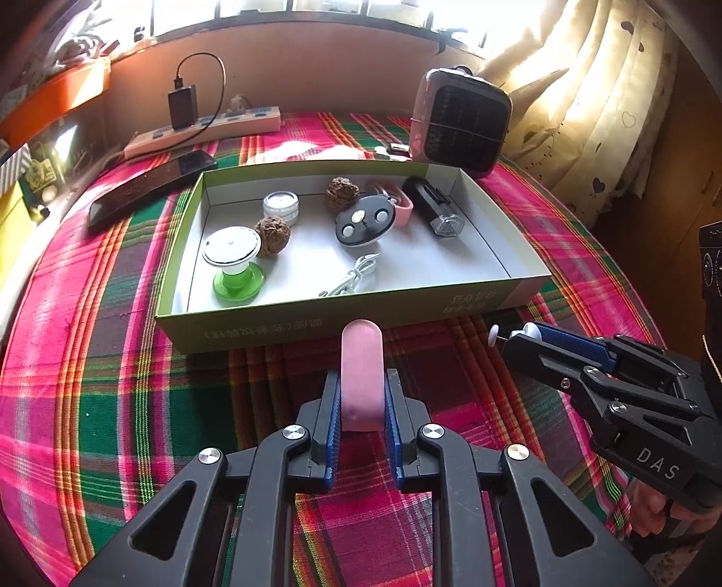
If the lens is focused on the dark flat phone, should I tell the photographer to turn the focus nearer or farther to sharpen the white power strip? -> farther
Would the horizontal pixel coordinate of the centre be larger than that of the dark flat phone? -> yes
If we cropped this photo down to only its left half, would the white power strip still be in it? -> yes
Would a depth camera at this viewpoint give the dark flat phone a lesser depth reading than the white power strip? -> yes
